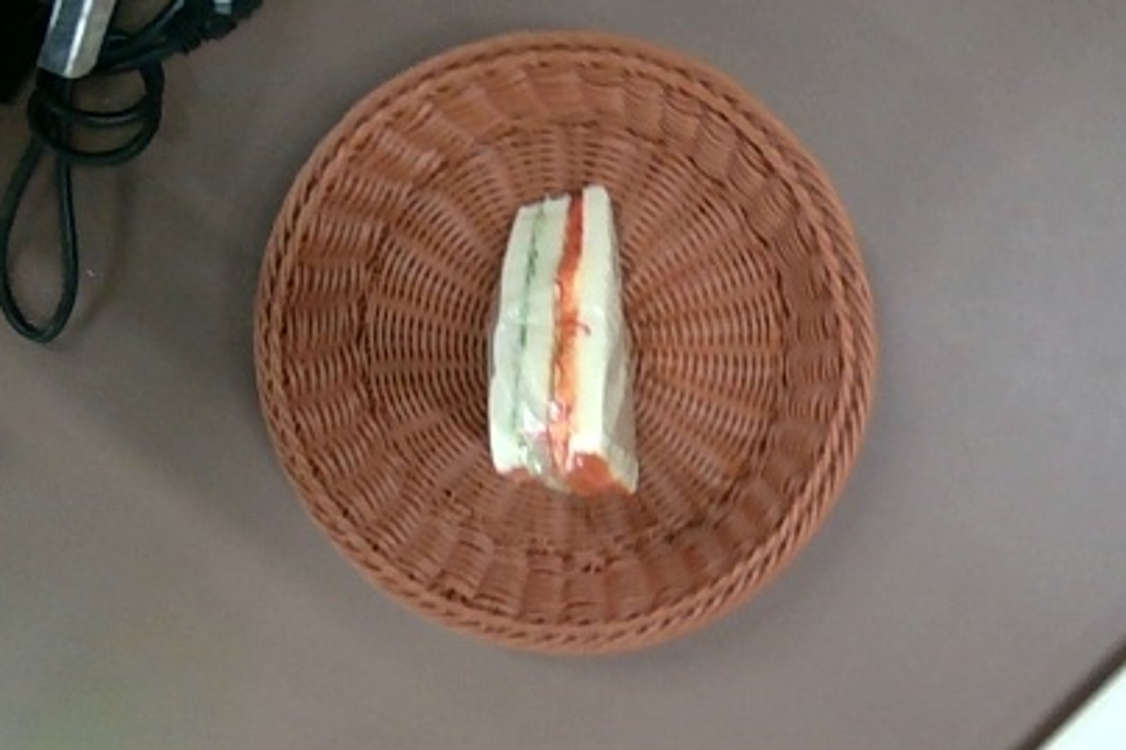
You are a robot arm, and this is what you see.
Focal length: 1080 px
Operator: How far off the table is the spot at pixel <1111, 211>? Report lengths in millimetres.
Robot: 0 mm
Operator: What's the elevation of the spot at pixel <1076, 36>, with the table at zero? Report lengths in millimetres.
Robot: 0 mm
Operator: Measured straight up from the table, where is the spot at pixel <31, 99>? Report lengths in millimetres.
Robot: 22 mm
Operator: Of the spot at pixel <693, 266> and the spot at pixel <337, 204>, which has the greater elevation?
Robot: the spot at pixel <337, 204>
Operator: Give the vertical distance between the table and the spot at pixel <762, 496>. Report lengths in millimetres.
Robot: 35 mm
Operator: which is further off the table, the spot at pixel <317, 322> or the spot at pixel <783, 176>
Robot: the spot at pixel <783, 176>
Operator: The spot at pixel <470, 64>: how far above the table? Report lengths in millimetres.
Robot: 57 mm
